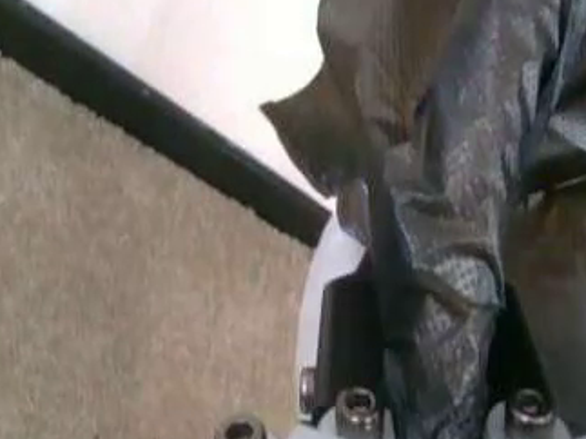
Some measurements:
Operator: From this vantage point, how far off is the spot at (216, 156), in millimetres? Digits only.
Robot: 588
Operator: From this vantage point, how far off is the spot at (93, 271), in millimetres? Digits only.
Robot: 526
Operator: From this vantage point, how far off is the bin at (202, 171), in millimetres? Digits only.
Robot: 602
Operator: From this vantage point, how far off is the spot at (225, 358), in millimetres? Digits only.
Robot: 588
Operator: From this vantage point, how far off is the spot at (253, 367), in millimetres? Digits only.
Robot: 607
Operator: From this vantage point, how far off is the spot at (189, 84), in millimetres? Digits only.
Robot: 534
